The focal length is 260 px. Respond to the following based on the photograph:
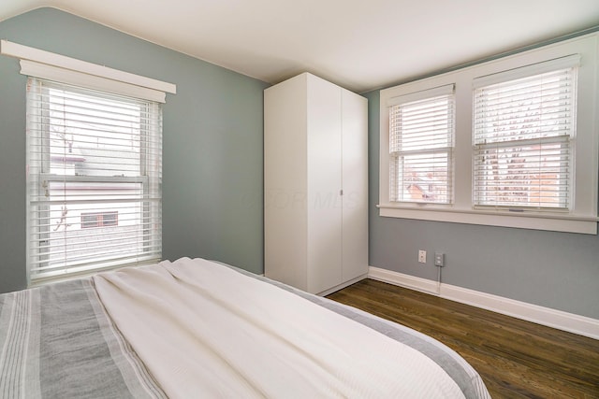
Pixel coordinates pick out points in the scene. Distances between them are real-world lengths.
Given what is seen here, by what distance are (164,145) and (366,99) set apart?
238 cm

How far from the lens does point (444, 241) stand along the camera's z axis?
2.83m

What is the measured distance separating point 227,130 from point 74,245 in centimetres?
161

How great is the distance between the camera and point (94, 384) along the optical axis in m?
0.69

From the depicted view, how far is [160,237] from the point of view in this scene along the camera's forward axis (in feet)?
7.66

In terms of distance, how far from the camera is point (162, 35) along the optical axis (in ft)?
7.10

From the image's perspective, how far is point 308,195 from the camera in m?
2.63

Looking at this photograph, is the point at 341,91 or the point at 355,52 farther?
the point at 341,91

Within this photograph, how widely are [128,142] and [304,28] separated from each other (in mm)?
1683

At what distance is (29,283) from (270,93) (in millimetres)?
2586

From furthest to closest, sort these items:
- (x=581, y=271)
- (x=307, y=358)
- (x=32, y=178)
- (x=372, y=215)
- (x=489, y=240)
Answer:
(x=372, y=215)
(x=489, y=240)
(x=581, y=271)
(x=32, y=178)
(x=307, y=358)

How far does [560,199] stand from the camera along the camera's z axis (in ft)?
7.20

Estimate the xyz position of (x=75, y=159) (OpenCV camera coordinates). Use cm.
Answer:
(-163, -29, 193)

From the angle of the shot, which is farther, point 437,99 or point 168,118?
point 437,99

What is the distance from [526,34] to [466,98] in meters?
0.61

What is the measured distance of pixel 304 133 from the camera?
2613 millimetres

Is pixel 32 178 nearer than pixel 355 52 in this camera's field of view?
Yes

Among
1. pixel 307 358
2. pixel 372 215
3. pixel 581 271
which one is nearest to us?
pixel 307 358

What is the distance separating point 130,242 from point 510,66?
11.9 ft

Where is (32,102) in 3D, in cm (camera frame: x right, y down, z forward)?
(-177, -65, 175)

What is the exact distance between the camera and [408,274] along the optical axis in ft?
10.1

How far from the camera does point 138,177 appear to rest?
223 cm

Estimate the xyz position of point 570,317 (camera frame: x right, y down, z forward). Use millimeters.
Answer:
(2185, 951, 2135)
